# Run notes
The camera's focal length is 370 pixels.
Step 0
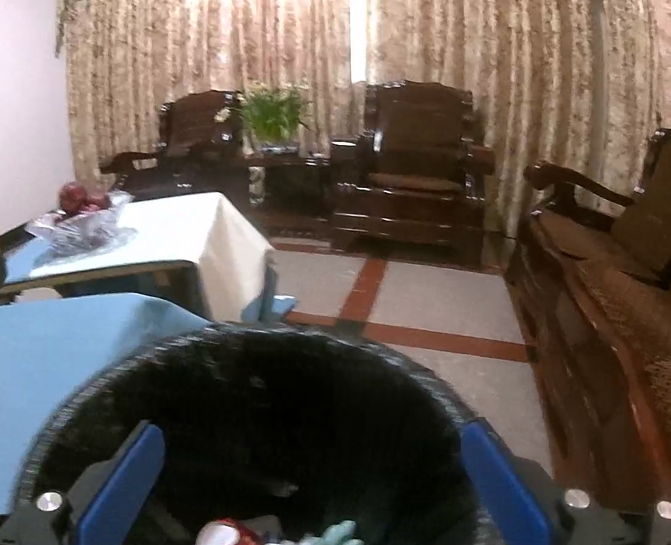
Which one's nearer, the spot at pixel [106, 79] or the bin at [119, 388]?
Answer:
The bin at [119, 388].
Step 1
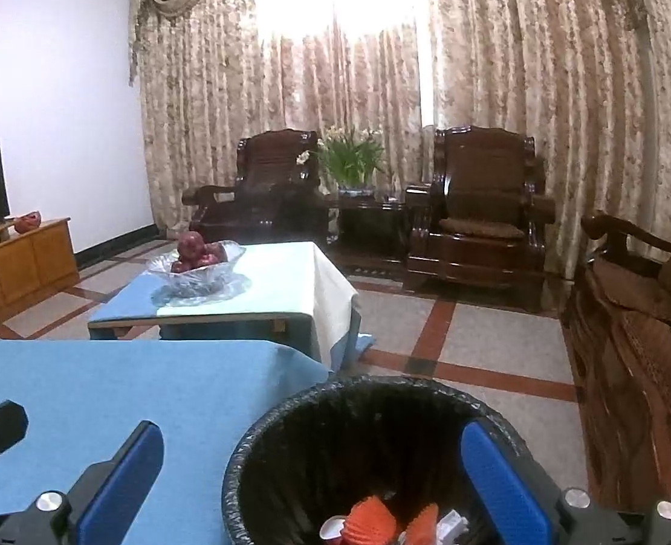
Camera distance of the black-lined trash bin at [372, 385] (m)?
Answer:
0.48 meters.
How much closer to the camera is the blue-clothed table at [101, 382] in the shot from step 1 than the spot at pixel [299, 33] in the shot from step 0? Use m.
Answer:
1.76 meters.
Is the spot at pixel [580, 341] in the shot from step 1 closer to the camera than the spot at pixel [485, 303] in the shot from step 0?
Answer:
Yes.
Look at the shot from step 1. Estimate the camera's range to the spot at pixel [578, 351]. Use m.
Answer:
1.29 meters.
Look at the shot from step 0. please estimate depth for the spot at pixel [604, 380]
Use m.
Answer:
0.61 meters.
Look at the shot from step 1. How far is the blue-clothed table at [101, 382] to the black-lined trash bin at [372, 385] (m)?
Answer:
0.47 meters.
